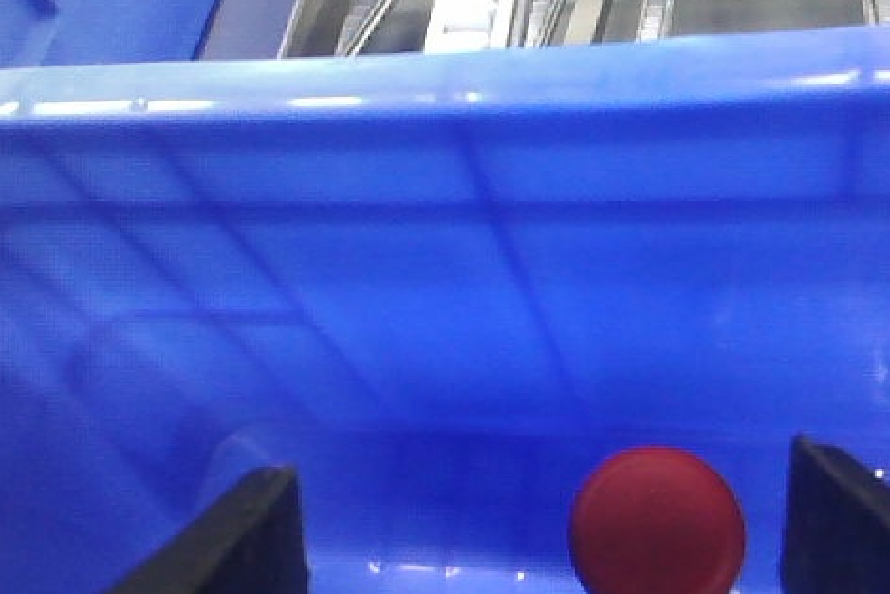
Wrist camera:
<question>Compute the distance along the gripper's forward axis from the finger tips to the red button located at (657, 520).</question>
<answer>about 7.0 centimetres</answer>
<question>Is the red button located at (657, 520) to your left, gripper-wise? (Y/N)</question>
<answer>N</answer>
